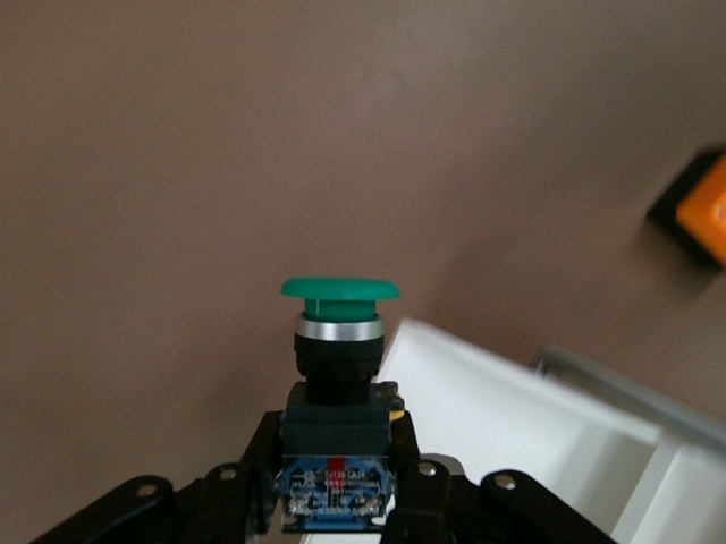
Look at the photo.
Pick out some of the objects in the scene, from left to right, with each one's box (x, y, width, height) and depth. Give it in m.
white plastic tray: [379, 321, 347, 223]; 0.228 m
orange and black box: [648, 145, 78, 125]; 0.315 m

